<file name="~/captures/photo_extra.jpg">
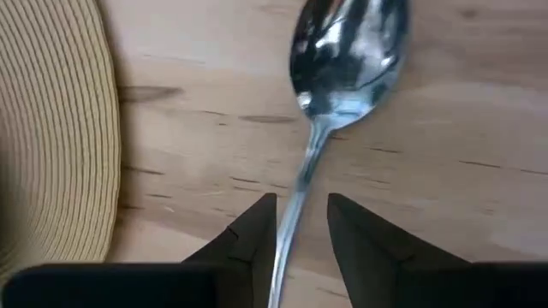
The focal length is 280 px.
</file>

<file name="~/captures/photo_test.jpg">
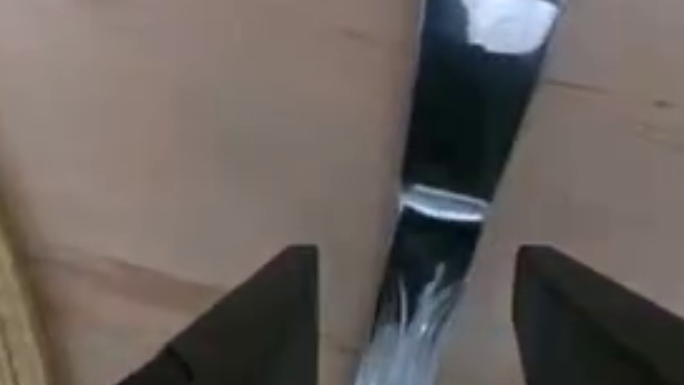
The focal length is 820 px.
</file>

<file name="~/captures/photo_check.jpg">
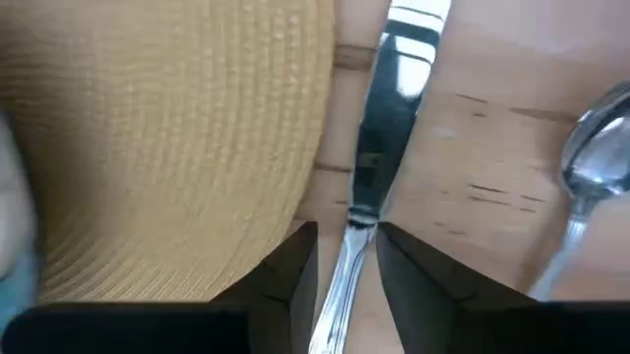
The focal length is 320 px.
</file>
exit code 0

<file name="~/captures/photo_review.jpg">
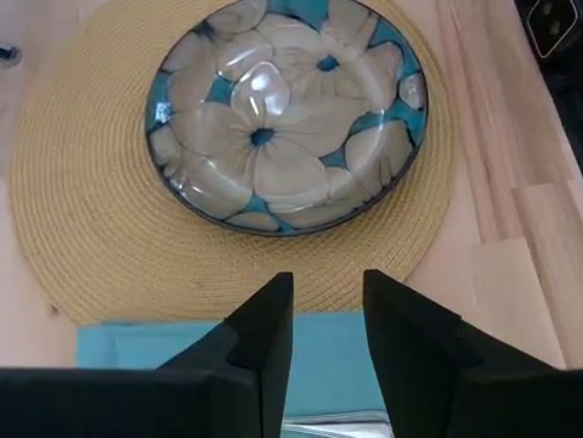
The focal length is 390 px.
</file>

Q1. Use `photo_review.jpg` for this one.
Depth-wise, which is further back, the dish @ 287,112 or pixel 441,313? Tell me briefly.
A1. Probably the dish @ 287,112.

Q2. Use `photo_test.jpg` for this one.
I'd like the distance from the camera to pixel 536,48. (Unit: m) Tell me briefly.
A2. I'd say 0.11 meters.

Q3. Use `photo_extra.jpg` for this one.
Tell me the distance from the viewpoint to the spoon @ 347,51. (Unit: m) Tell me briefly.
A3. It's about 0.10 meters away.

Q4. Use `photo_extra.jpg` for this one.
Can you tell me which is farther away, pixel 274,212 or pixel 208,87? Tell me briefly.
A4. Pixel 208,87 is the more distant one.

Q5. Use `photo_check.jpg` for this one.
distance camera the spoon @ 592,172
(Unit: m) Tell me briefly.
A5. Roughly 0.11 meters from the viewpoint.

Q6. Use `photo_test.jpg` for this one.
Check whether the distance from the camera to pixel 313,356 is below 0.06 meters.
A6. no

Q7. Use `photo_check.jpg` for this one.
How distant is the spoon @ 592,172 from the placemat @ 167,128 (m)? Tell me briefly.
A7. Approximately 0.16 meters.

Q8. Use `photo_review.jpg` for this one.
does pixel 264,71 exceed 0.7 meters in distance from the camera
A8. no

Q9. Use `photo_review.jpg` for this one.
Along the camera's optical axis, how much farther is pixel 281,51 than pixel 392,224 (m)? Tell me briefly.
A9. That's about 0.05 meters.

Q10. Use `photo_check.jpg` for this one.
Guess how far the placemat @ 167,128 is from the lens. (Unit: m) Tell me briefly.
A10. That's 0.12 meters.

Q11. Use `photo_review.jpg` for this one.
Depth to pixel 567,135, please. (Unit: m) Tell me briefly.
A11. I'd say 0.30 meters.

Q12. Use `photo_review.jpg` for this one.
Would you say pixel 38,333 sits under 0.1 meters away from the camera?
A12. no

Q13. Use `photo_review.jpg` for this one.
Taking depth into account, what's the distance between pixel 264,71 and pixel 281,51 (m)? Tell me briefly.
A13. Approximately 0.02 meters.

